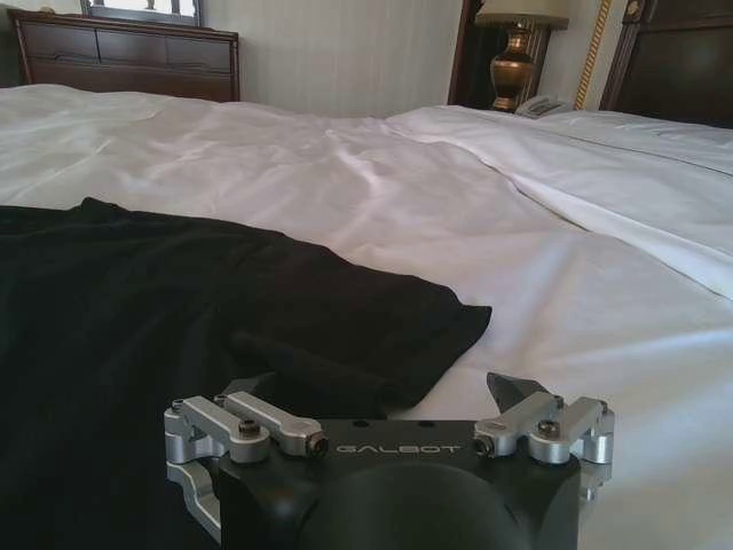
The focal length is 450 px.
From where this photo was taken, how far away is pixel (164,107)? Approximately 1034 millimeters.
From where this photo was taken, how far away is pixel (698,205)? Approximately 452 millimeters.
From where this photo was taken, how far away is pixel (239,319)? Approximately 268 millimeters.
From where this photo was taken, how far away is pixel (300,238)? Approximately 418 millimeters.
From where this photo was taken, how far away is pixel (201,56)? Approximately 2440 millimeters.
